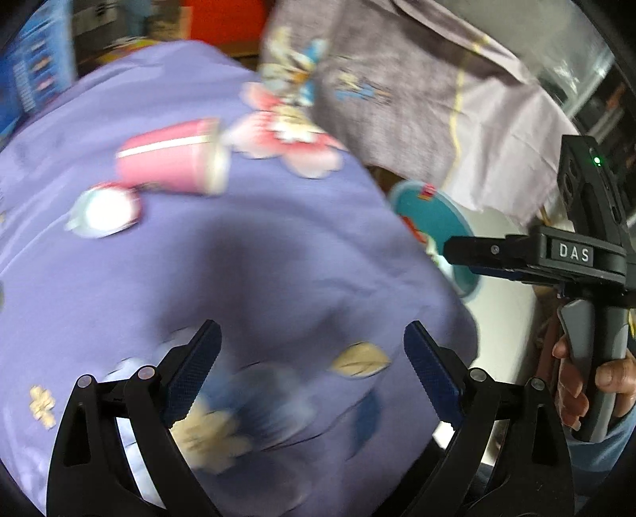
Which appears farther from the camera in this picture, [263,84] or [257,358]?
[263,84]

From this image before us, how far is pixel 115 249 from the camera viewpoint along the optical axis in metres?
0.159

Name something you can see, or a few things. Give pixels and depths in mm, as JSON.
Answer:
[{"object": "grey-purple cloth", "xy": [417, 80], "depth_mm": 440}, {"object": "purple flowered tablecloth", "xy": [247, 255], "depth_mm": 190}, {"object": "small round foil lid", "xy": [105, 211], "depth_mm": 150}, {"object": "pink paper cup", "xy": [173, 157], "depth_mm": 150}]

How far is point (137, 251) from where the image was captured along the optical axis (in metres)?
0.165

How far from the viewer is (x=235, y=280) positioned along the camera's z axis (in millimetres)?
180

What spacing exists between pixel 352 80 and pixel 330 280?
0.469 m

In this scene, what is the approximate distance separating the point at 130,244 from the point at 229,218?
0.304 feet

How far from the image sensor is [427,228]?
0.487 meters

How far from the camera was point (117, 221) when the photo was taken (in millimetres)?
152

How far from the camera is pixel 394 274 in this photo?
0.711 ft

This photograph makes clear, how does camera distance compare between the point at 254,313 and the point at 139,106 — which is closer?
the point at 254,313

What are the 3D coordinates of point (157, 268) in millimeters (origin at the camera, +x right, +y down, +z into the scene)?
(-121, 8, 165)

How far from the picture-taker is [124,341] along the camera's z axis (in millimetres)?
134

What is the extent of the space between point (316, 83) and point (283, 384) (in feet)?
1.839

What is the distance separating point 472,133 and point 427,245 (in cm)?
35.9

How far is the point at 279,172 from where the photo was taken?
23.2 centimetres

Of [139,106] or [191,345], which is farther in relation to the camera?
[139,106]

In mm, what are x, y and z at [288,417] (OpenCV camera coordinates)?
(-16, 113, 147)
